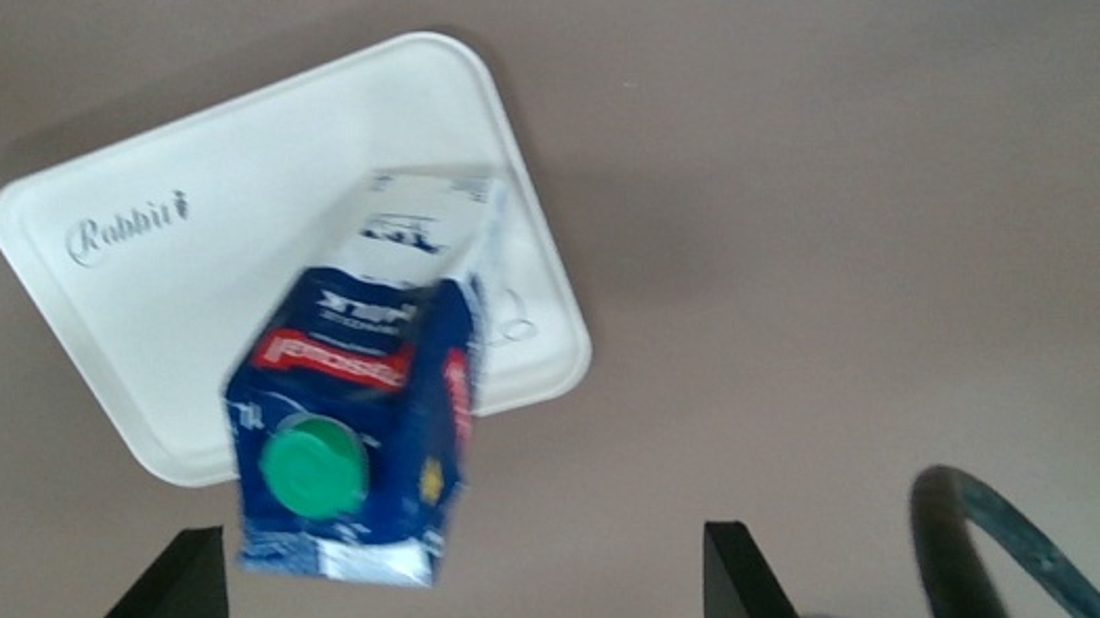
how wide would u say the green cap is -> ~31 millimeters
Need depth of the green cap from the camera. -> ~244 millimeters
